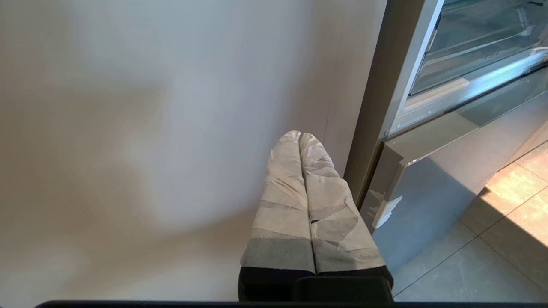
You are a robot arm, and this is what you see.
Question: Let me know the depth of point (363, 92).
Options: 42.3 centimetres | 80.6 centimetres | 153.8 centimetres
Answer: 42.3 centimetres

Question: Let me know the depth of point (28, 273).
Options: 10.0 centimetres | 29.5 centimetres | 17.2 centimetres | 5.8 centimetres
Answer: 29.5 centimetres

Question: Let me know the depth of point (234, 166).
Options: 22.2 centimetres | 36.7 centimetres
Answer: 36.7 centimetres

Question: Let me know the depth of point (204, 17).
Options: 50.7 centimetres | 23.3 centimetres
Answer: 23.3 centimetres

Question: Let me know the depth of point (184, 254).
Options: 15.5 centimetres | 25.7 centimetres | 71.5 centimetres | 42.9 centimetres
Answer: 42.9 centimetres

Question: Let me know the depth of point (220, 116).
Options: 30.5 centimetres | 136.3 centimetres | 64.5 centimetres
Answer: 30.5 centimetres

